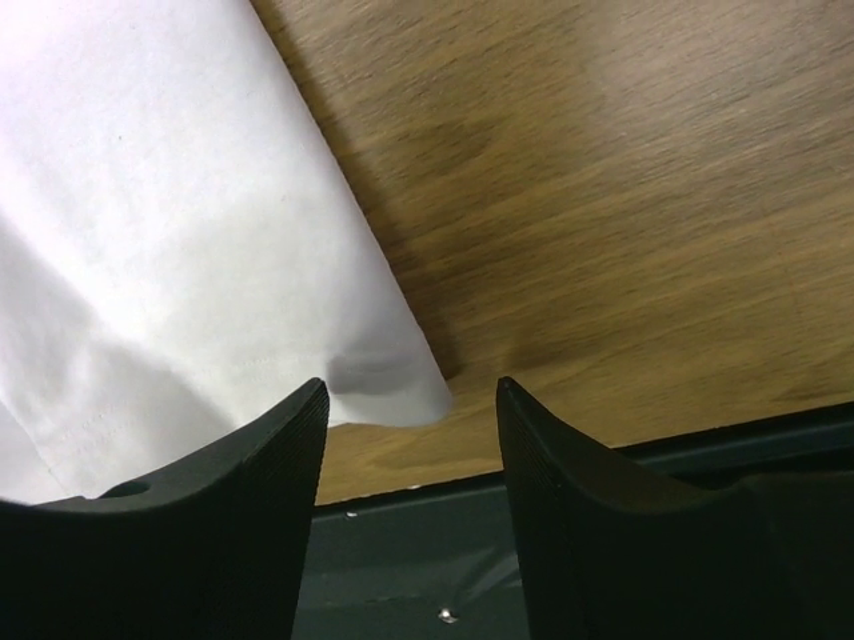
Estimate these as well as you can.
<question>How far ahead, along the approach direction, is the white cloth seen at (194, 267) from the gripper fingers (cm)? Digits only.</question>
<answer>2.7</answer>
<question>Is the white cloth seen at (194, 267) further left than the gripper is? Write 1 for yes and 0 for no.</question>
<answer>1</answer>
